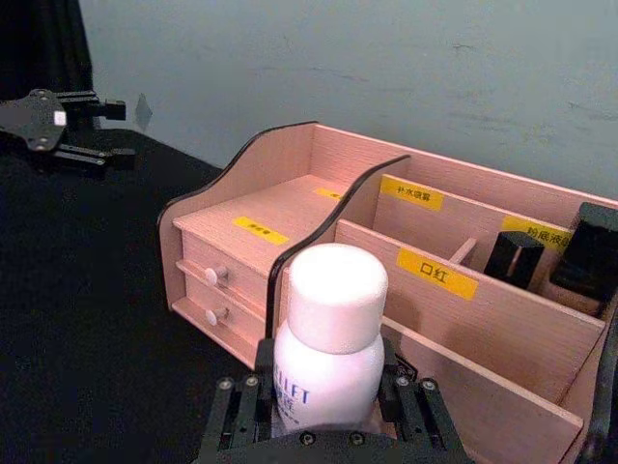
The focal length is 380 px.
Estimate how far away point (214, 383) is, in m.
0.259
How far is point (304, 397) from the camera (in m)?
0.128
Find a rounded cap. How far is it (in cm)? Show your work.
Position in the image: (338, 280)
Edge pixels: (334, 353), (340, 244)
Apparent size = √((340 − 334)² + (353 − 244)²) = 109 px
Actual size ≈ 3.7 cm
Distance = focal length × actual size ÷ apparent size = 380 × 3.7 ÷ 109 = 12.9 cm
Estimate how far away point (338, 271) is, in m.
0.123
